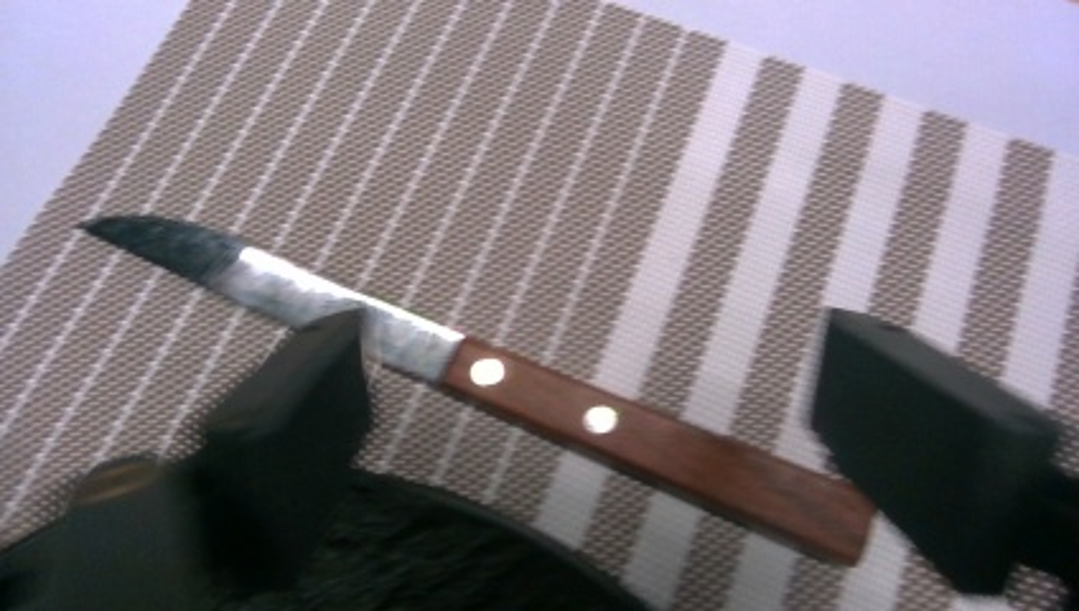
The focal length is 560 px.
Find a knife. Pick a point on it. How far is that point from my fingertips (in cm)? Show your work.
Where the fingertips would meet: pixel (582, 337), depth ≈ 11.2 cm
Knife: pixel (800, 505), depth ≈ 11.5 cm
Ahead = object depth − fingertip depth = 11.5 − 11.2 = 0.3 cm
Right of the fingertips ≈ 4.6 cm
Down from the fingertips ≈ 3.5 cm
Distance = √(ahead² + right² + down²) = √(0.3² + 4.6² + 3.5²) = 5.8 cm
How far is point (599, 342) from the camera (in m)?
0.135
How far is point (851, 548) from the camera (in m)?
0.113
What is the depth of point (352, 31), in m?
0.160
